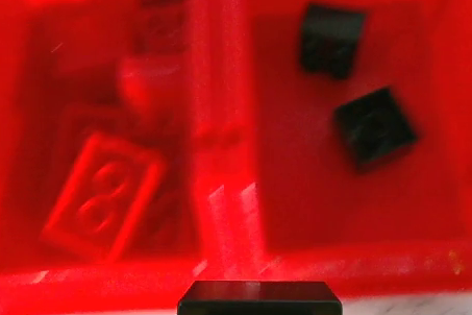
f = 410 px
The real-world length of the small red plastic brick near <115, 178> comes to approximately 2 inches.
